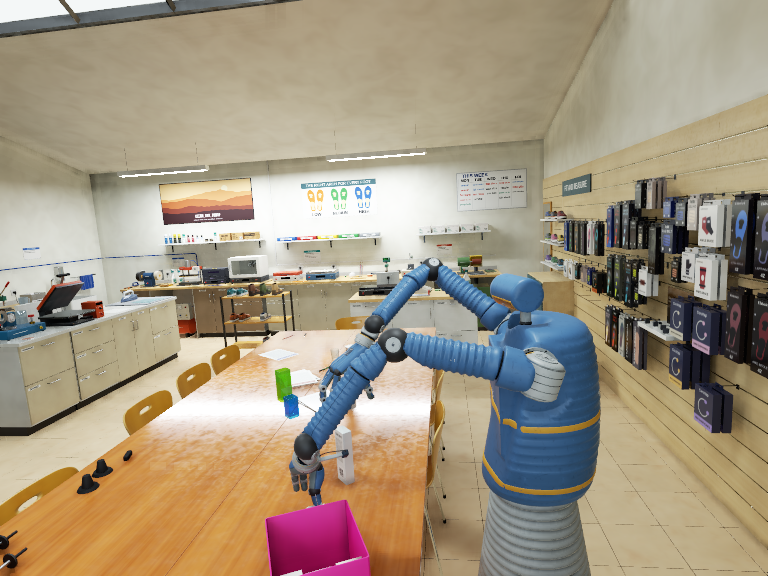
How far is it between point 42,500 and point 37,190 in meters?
7.23

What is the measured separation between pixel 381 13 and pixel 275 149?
3.60 meters

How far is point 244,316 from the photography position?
638.3 cm

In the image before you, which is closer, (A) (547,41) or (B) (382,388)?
(B) (382,388)

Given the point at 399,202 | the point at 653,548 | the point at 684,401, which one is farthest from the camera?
the point at 399,202

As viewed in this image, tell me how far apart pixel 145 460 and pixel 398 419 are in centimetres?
122.7

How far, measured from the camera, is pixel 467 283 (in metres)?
2.03

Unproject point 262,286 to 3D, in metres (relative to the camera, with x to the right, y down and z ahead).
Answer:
(-1.639, -0.020, 6.221)

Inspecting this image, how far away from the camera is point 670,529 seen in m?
2.60

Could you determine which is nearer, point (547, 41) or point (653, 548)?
point (653, 548)

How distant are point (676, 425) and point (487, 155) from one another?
5.22 m

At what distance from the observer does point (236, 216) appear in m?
8.14

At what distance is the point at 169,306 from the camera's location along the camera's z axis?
6508mm

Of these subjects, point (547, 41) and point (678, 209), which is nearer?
point (678, 209)

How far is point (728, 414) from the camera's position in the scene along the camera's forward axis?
253.9 cm

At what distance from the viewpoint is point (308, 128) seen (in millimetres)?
6746

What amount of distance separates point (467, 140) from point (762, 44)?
16.879ft

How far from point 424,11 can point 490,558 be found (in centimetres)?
445.5

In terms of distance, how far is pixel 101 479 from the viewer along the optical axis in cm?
200.4

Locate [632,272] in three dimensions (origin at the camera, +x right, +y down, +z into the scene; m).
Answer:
(1.935, -0.121, 3.591)

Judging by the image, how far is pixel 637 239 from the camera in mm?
3504

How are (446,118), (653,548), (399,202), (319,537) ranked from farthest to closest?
(399,202) → (446,118) → (653,548) → (319,537)

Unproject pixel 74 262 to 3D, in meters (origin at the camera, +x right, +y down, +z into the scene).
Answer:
(-5.357, -0.441, 7.982)
